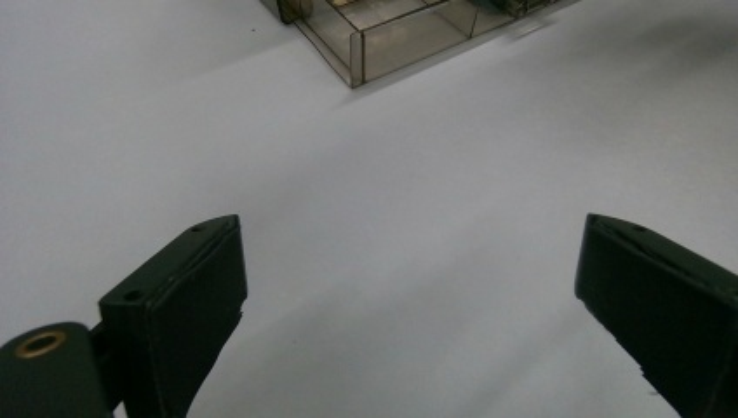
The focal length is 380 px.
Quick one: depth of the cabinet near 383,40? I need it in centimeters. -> 17.8cm.
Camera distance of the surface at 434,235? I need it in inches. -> 5.8in from the camera.
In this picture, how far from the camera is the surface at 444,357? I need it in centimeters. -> Close to 12.2cm.
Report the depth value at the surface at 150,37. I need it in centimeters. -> Maybe 21.9cm.
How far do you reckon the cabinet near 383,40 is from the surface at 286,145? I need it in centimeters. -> 6.7cm
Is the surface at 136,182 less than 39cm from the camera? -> yes
